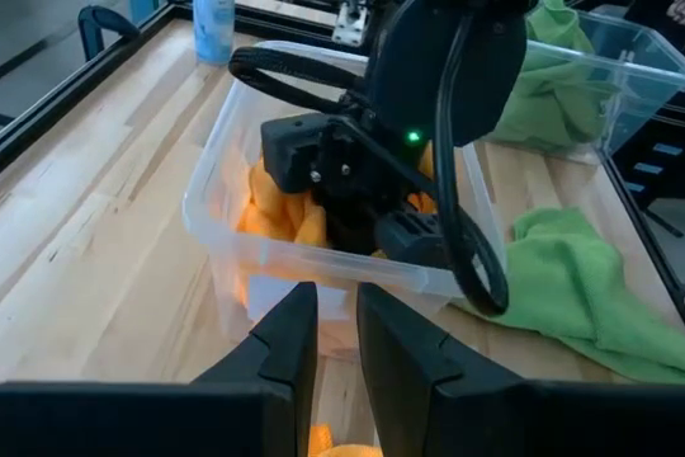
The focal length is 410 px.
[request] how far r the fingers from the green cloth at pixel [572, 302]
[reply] Close to 34.7 centimeters.
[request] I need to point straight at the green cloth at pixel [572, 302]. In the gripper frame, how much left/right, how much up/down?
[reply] Shift 23.0 centimeters to the right and 12.9 centimeters down.
